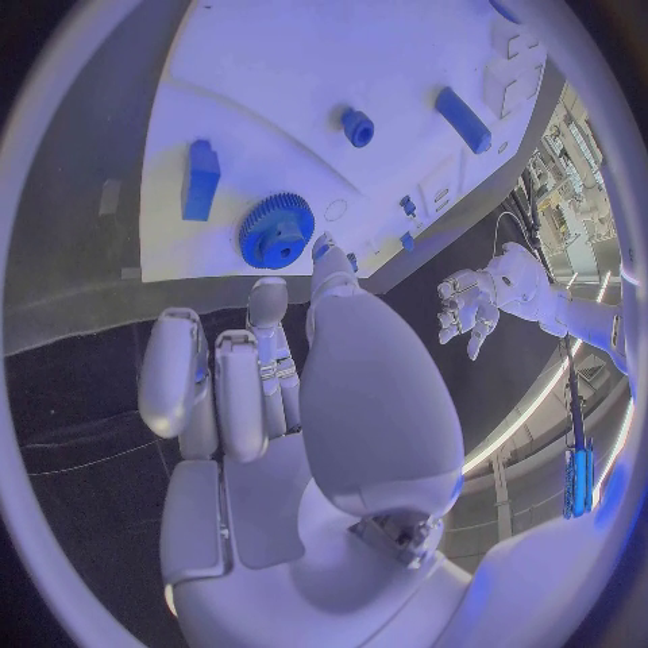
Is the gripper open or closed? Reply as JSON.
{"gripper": "open"}
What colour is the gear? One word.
Blue
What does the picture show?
A robot hand is near a white board holding a gear and several other blue parts, with another robot hand off to the right.
Which of these two is further from the camera: the point at (234,258), the point at (380,243)?
The point at (380,243)
I'd like the distance from the camera to the point at (301,177). Roughly is fine.
11 centimeters
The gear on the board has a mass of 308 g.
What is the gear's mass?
308 g
Could you figure out which of the gear at (276,230) and the short blue peg at (358,127) is farther away?
The gear
How far into the scene is the small blue block at (200,178), counting from the camera? Roughly is fine.
5 centimeters
